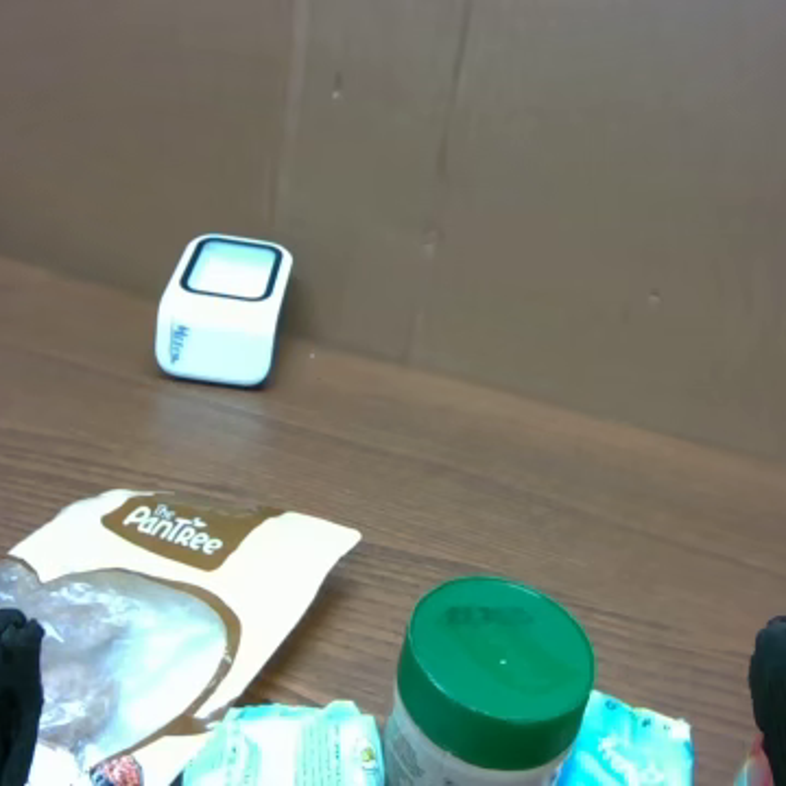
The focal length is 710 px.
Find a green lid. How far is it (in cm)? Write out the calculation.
Position in the image: (494, 684)
Endpoints: (405, 644), (583, 703)
Span in pixels = √((583 - 405)² + (703 - 644)²) = 188 px
Physical span ≈ 5.9 cm
Distance = focal length × physical span / span in pixels = 710 × 5.9 / 188 = 22.3 cm
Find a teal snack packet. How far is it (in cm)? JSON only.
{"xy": [634, 752], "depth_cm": 27.5}
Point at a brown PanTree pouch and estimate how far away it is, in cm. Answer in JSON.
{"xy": [164, 586], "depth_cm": 30.8}
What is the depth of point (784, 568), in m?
0.452
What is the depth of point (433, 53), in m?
0.552
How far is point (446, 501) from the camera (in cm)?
46.0
